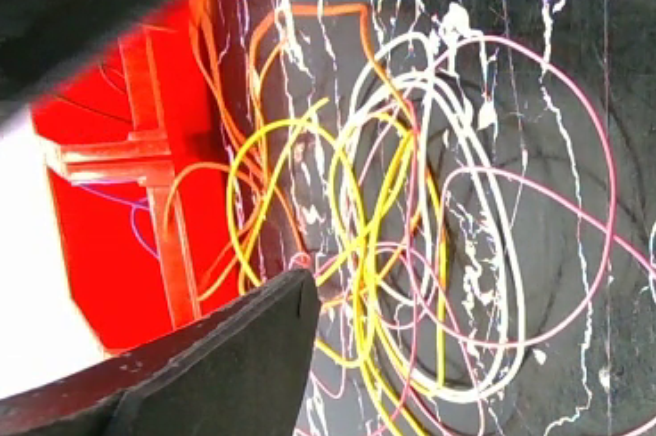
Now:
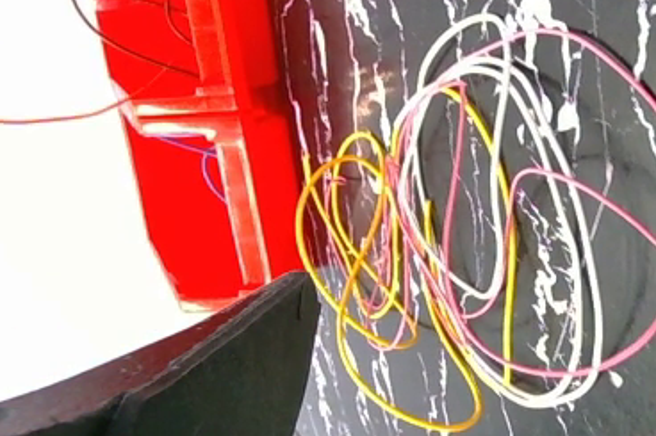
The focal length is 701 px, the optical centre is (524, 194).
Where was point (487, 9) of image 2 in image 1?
[413, 29]
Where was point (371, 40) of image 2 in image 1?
[305, 73]
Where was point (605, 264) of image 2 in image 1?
[524, 247]
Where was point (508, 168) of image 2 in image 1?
[436, 173]
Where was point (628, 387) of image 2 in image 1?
[550, 360]
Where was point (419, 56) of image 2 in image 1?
[351, 81]
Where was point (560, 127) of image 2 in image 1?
[481, 125]
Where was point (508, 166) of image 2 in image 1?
[436, 171]
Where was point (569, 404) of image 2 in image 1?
[499, 393]
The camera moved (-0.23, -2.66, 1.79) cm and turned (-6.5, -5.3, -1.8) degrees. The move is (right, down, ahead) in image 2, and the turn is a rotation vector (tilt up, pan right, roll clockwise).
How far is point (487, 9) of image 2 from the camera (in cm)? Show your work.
In image 1: (413, 29)
Lens distortion: small
Corrected for the turn = (413, 29) rotated by (6.5, 5.3, 1.8) degrees = (483, -58)
Shift in y = -58 - 9 = -67 px
Pixels from centre = -58 - 194 = -252 px
Depth = (focal length × move down - pixels from centre × move ahead) / shift = (701 × (-2.66) - (-252) × 1.79) / (-67) = (-1864.66 - (-451.08)) / (-67) = -1413.58 / (-67) = 21.1 cm
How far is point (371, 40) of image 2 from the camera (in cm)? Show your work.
In image 1: (305, 73)
Lens distortion: small
Corrected for the turn = (305, 73) rotated by (6.5, 5.3, 1.8) degrees = (375, -13)
Shift in y = -13 - 40 = -53 px
Pixels from centre = -13 - 194 = -207 px
Depth = (focal length × move down - pixels from centre × move ahead) / shift = (701 × (-2.66) - (-207) × 1.79) / (-53) = (-1864.66 - (-370.53)) / (-53) = -1494.13 / (-53) = 28.2 cm
